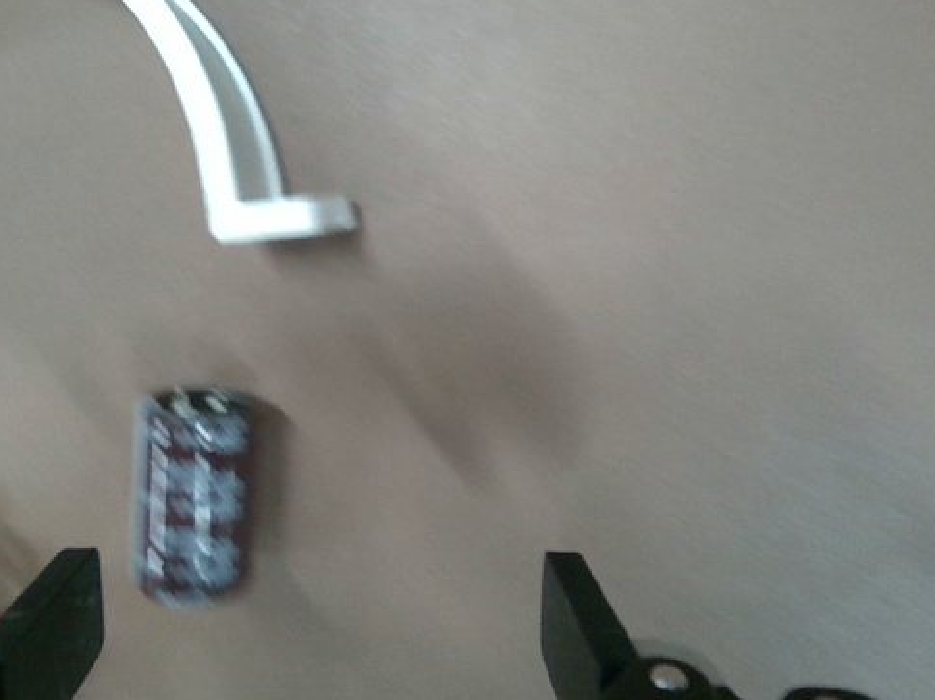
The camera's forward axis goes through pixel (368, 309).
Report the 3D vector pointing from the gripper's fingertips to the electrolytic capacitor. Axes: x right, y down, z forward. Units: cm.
(-2.9, -2.0, 0.7)

